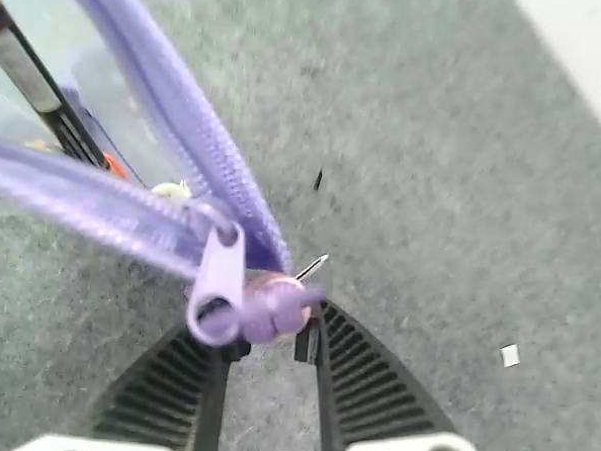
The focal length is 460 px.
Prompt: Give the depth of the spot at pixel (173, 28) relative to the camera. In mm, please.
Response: 324 mm

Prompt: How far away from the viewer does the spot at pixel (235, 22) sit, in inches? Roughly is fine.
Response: 13 in

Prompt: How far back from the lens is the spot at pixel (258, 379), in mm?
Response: 286 mm

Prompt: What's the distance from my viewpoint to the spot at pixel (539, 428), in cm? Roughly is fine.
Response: 32 cm

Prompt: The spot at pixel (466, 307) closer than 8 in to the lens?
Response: No

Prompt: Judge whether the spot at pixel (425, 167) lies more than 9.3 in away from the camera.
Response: Yes

